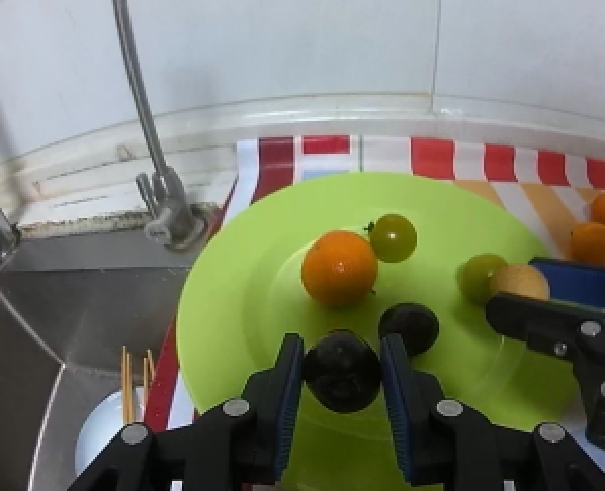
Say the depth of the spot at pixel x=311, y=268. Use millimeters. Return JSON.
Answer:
{"result_mm": 167}
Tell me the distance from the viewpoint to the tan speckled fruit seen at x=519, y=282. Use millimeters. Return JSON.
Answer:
{"result_mm": 118}
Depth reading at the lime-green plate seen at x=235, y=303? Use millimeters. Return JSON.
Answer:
{"result_mm": 183}
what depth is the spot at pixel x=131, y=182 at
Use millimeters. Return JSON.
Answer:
{"result_mm": 328}
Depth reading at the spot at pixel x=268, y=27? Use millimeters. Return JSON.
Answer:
{"result_mm": 246}
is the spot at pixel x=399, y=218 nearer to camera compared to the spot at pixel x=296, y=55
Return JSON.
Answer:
{"result": true}
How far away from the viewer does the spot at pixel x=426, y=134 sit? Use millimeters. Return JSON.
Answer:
{"result_mm": 286}
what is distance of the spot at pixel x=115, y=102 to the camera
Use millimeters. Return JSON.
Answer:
{"result_mm": 292}
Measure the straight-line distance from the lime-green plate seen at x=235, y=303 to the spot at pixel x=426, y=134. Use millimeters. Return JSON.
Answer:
{"result_mm": 223}
